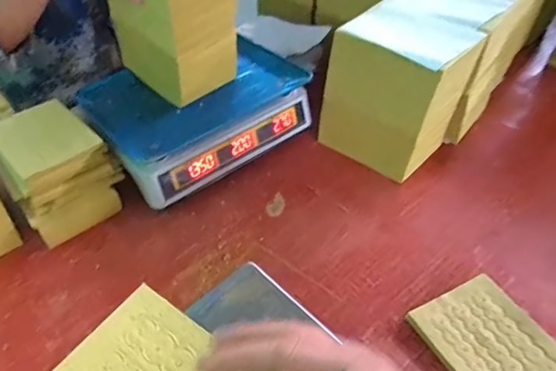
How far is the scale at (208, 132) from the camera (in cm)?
74.6
